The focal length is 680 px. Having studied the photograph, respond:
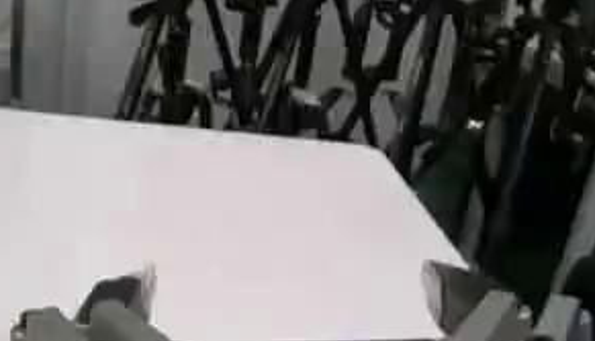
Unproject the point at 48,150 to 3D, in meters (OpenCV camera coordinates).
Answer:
(-0.232, -0.019, 0.622)

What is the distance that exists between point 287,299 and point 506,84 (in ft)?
3.635

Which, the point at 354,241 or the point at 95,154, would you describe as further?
the point at 95,154

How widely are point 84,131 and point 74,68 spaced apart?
108.5cm

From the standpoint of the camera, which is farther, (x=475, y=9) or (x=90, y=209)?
(x=475, y=9)

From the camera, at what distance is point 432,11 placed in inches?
54.53

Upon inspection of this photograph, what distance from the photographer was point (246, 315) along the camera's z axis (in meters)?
0.442

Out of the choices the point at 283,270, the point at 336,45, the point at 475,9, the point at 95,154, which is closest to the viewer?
the point at 283,270

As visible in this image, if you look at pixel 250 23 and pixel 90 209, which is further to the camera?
pixel 250 23

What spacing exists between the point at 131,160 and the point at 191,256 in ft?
0.580

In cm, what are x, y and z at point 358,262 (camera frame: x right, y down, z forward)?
(4.7, 7.1, 53.1)

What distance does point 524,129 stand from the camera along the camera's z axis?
1.416 metres

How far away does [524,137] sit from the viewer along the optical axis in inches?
55.69

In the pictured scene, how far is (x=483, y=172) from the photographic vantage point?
1.453 metres

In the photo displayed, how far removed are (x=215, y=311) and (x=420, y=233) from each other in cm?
22.8

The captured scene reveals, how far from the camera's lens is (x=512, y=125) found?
4.781 feet

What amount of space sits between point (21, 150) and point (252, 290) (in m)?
0.283

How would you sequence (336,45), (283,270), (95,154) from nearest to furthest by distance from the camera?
1. (283,270)
2. (95,154)
3. (336,45)

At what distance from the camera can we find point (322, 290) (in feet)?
1.589

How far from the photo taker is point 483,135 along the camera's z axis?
1360 millimetres

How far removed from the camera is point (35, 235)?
1.586 feet

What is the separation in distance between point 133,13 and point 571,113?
88.1 cm

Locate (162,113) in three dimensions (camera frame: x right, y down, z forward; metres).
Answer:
(-0.245, -0.104, 1.221)
